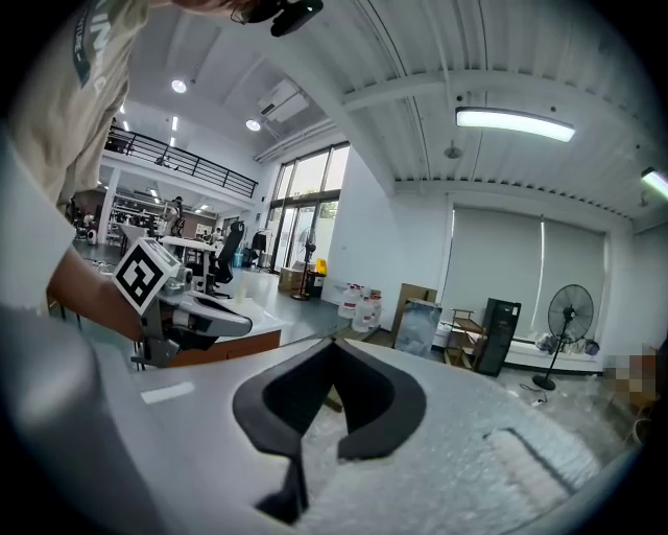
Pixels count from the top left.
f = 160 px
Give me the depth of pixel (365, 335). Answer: Around 2.03 m
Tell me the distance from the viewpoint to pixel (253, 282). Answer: Around 3.34 m
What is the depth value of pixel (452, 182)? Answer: Around 2.12 m
